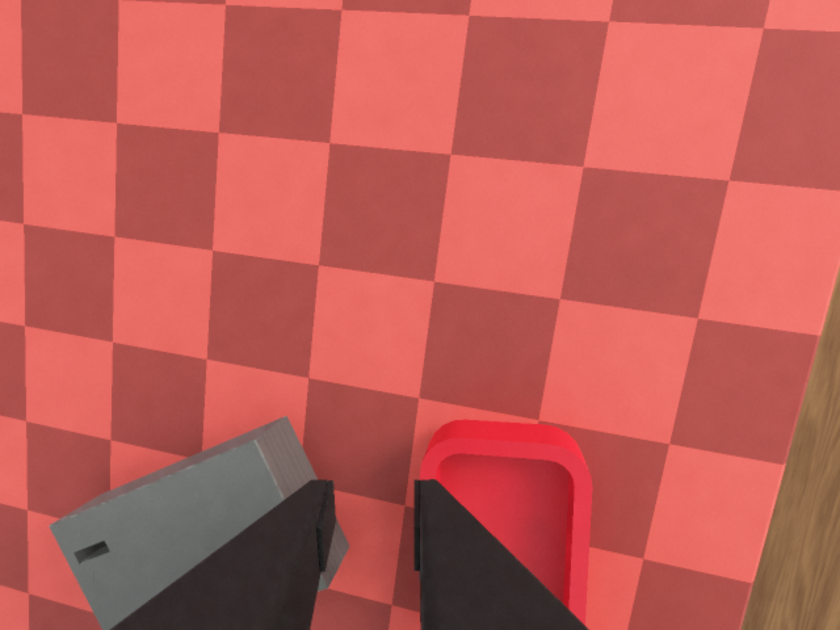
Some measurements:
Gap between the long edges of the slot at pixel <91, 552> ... 0.5 centimetres
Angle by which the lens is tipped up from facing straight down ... 13 deg
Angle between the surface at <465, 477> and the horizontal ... 0 deg
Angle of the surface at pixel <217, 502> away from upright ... 90 deg
